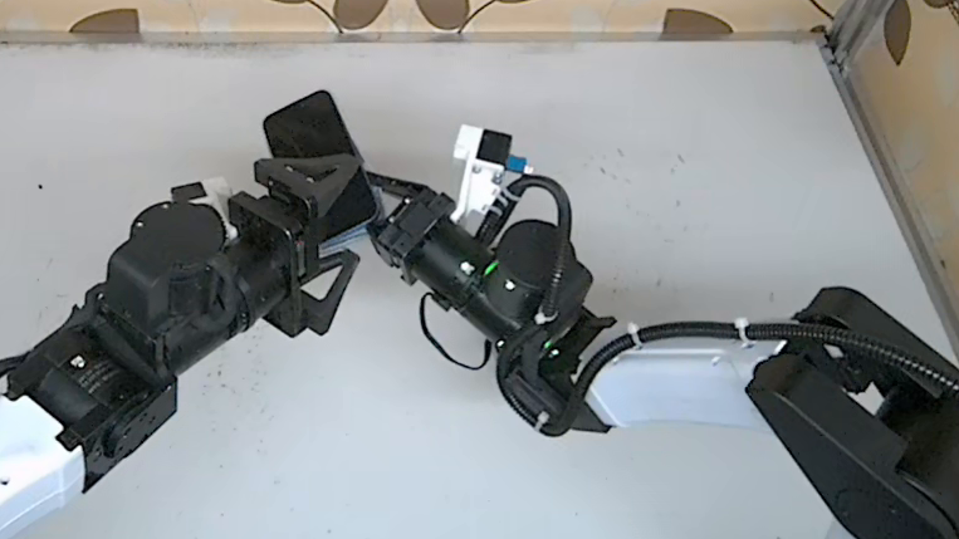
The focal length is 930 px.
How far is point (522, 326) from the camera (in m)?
0.696
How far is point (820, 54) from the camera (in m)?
1.213
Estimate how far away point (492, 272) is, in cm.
65.9
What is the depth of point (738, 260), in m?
1.019
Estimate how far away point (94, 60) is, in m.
1.223
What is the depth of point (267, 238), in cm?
65.4
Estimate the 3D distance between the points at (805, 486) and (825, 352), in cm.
7.9
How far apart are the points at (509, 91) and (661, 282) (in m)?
0.326
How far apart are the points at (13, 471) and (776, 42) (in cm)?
108.6
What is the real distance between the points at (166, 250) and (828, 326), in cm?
39.3
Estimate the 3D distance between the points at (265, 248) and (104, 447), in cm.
17.5
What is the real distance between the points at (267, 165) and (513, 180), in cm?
22.7
